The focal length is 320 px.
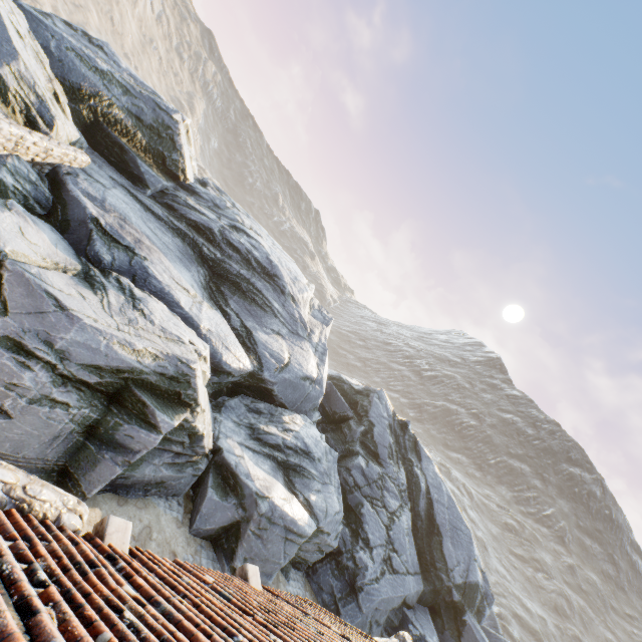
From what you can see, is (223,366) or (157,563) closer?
(157,563)

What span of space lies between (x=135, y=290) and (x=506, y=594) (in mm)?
51388

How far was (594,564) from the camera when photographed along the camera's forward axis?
64.6m

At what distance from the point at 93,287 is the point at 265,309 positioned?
892 cm

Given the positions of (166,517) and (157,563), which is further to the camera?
(166,517)

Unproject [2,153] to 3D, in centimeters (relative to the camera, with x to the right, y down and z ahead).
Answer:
(-908, -476, 916)

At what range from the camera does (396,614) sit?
48.8 feet

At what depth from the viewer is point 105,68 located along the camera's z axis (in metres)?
13.7

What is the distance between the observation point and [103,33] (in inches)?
3051

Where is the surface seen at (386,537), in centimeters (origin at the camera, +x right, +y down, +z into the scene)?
(311, 1024, 1521)

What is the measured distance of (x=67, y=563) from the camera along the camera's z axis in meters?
2.74

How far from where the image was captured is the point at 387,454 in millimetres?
18859

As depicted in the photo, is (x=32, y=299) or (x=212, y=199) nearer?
(x=32, y=299)

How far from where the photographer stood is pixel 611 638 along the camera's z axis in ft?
164

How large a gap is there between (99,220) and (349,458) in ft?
51.3

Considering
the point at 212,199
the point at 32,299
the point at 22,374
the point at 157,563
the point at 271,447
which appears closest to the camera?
the point at 157,563

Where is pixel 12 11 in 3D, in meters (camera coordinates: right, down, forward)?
(-9.68, -9.72, 10.08)

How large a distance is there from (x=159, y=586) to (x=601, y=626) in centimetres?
8110

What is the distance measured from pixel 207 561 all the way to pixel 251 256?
43.3 ft

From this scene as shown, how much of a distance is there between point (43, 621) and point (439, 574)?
20.0 m

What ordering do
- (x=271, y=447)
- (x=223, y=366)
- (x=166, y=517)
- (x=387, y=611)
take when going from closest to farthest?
(x=166, y=517) < (x=223, y=366) < (x=271, y=447) < (x=387, y=611)

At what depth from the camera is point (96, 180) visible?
40.7 ft

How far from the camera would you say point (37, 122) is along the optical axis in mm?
10086
